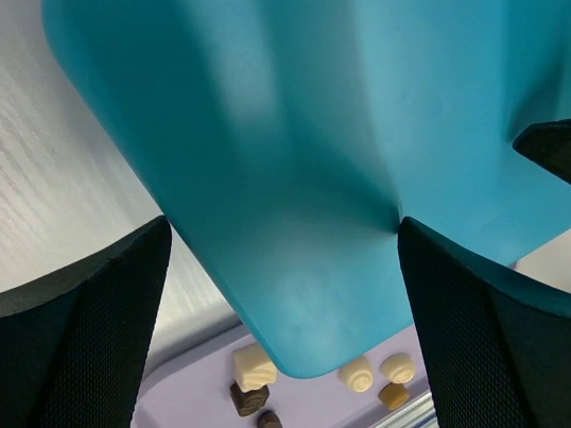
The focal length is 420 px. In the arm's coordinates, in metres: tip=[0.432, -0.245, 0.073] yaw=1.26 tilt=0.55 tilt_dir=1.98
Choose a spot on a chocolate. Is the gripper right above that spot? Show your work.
Chocolate: pixel (247, 401)
Going straight down, the gripper lands at: (283, 226)
Offset right in the picture ≈ -0.006 m
Offset up in the picture ≈ -0.169 m
Picture right, in the arm's axes = (cos(yaw), sin(yaw)) = (cos(1.26), sin(1.26)) = (0.306, 0.952)
Picture up, in the arm's axes = (-sin(yaw), cos(yaw)) = (-0.952, 0.306)
Move = offset right × picture right + offset up × picture up = -0.006 × (0.306, 0.952) + (-0.169) × (-0.952, 0.306) = (0.159, -0.057) m
New position = tip + move = (0.432, -0.245) + (0.159, -0.057) = (0.591, -0.302) m
Length of the move = √(0.159² + (-0.057)²) = 0.169 m
Lined up (within 0.02 m)? 0.169 ≥ 0.02, so no
